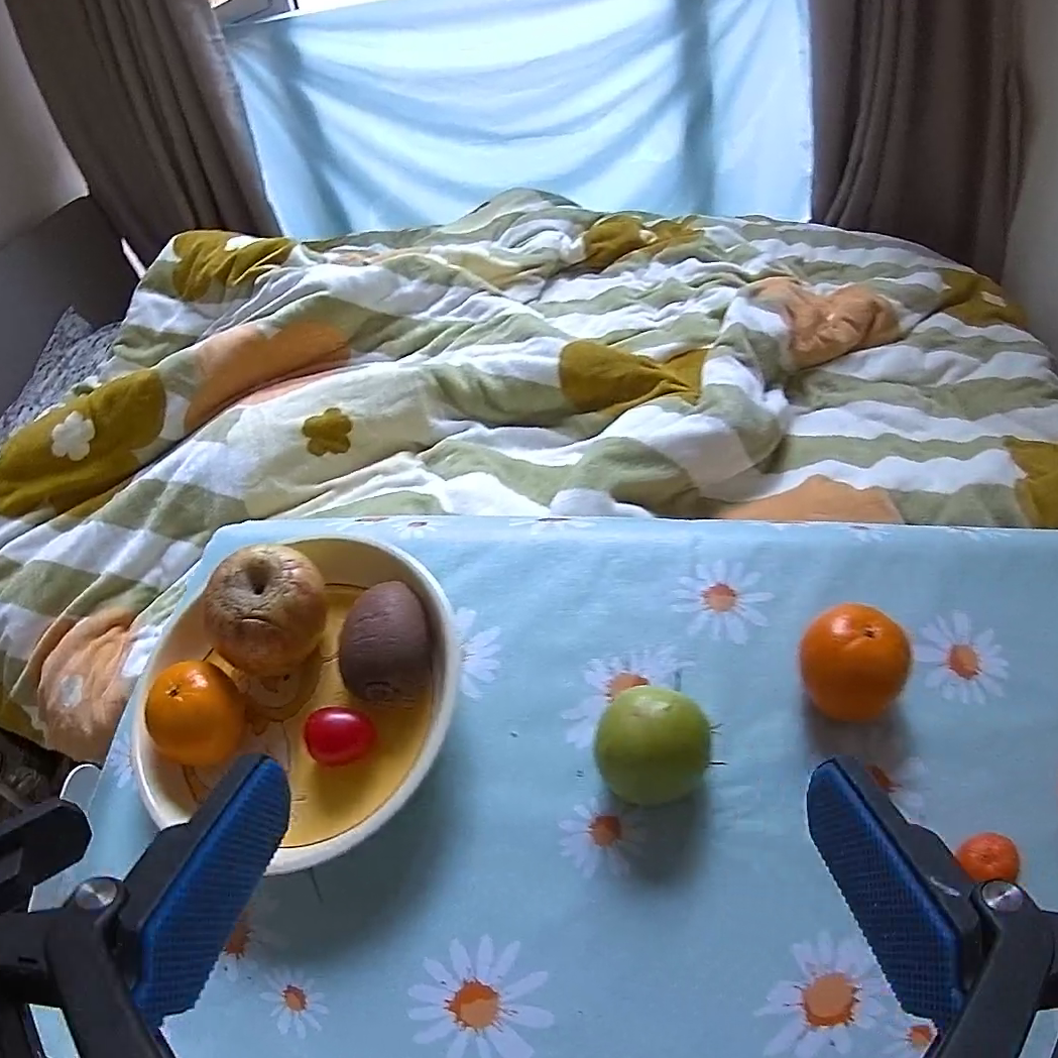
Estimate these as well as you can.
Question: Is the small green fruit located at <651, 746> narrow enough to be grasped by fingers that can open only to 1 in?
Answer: no

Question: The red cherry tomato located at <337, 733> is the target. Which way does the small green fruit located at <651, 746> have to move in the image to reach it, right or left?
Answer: left

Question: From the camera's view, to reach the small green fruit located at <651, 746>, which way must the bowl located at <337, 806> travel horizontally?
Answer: right

